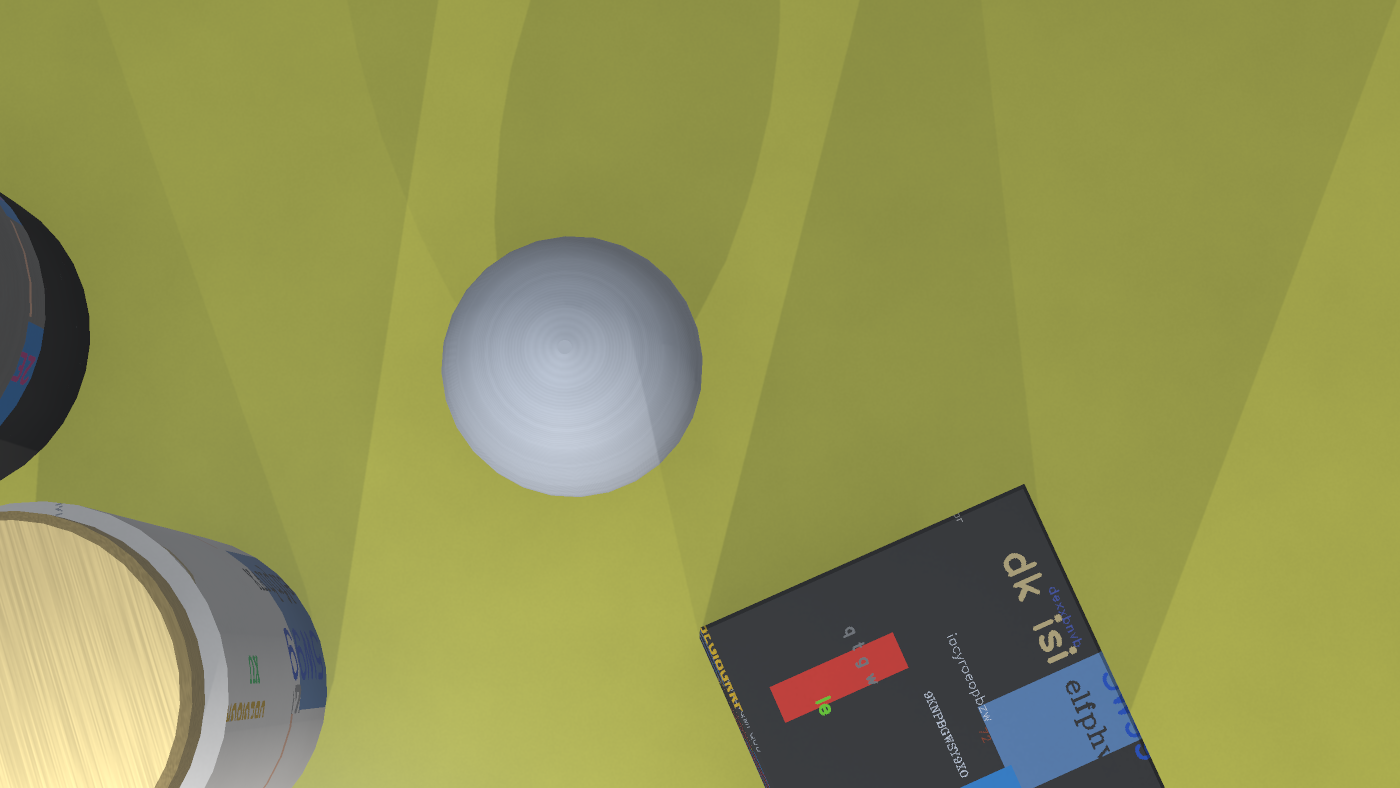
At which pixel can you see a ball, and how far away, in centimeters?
(572,366), 50.7 centimeters

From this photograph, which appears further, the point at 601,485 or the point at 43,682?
the point at 601,485

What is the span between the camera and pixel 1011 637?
40.3 cm

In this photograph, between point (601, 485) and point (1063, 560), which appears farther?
point (1063, 560)

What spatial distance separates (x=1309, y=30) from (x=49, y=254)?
1.141ft

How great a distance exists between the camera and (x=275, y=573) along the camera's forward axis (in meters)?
0.558

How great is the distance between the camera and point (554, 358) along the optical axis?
1.664ft

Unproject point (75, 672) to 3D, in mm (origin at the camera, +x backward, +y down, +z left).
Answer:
(-421, 56, 125)

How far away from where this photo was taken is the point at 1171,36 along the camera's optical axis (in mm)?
586

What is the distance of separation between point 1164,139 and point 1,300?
309 millimetres

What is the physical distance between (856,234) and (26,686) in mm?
259

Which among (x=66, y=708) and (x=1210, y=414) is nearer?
(x=66, y=708)

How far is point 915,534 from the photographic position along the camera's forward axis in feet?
1.332

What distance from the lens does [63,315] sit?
0.551 metres

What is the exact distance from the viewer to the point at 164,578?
440 mm

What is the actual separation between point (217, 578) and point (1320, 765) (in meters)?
0.293

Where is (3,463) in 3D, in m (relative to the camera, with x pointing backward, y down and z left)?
(-0.557, 0.018, 0.184)

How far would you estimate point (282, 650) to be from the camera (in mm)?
504
